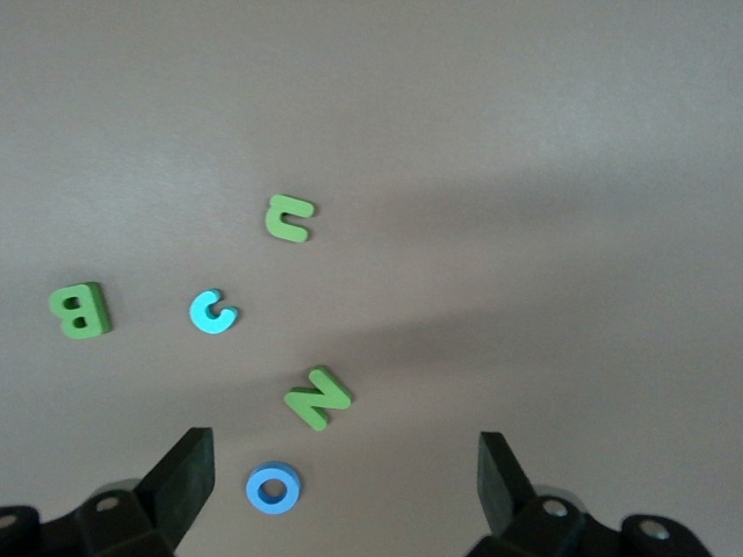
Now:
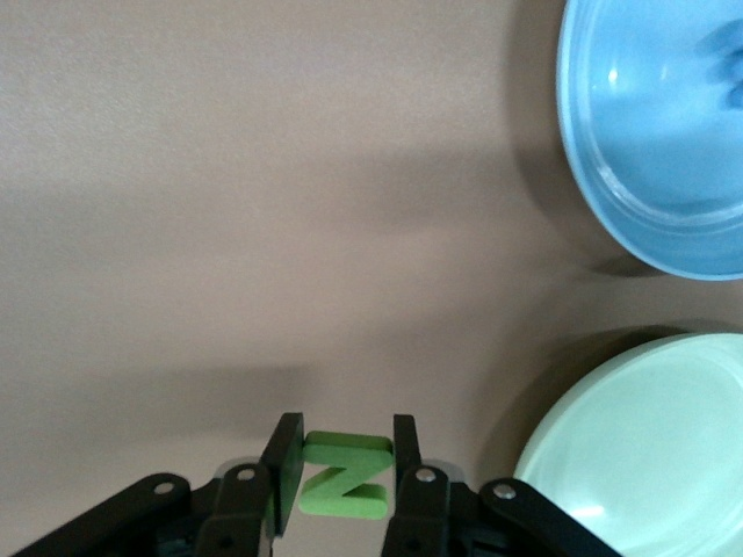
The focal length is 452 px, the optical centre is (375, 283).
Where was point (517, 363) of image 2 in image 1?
out of view
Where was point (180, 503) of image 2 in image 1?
on the gripper
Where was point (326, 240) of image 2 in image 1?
[701, 302]
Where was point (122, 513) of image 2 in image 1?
on the gripper
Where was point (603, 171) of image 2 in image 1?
out of view
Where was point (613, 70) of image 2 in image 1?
out of view
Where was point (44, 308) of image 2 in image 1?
[518, 359]
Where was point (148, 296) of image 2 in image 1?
[582, 348]
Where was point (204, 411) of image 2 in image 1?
[607, 429]
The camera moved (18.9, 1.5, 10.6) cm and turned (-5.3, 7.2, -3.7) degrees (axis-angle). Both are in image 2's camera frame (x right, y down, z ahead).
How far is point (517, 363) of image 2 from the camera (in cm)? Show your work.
In image 1: out of view, so can't triangulate
Depth ≈ 23.2 cm
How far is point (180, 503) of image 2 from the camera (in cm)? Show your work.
In image 1: it moves with the camera, so can't triangulate
Depth ≈ 10.9 cm
